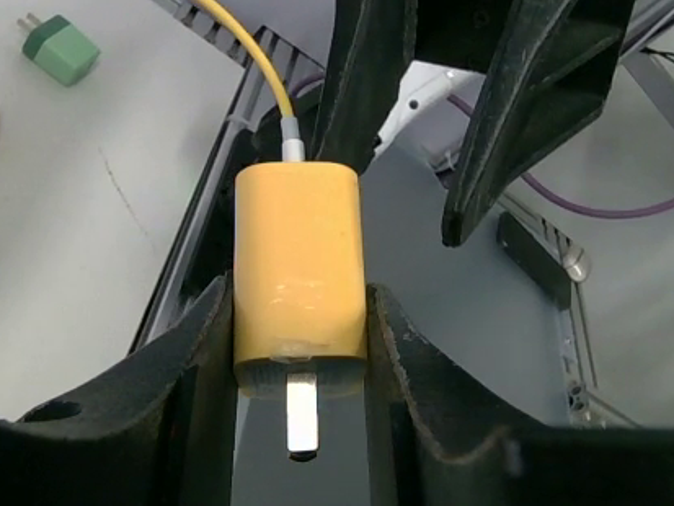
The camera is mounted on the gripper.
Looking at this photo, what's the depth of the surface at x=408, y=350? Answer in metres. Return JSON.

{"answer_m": 0.104}

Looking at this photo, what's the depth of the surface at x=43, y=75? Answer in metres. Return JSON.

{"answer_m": 0.505}

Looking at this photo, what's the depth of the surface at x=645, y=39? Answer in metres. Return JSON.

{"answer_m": 0.656}

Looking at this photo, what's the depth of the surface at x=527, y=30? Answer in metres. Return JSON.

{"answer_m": 0.138}

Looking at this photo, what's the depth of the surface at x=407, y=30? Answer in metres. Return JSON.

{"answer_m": 0.181}

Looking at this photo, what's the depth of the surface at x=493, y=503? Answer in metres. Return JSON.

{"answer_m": 0.031}

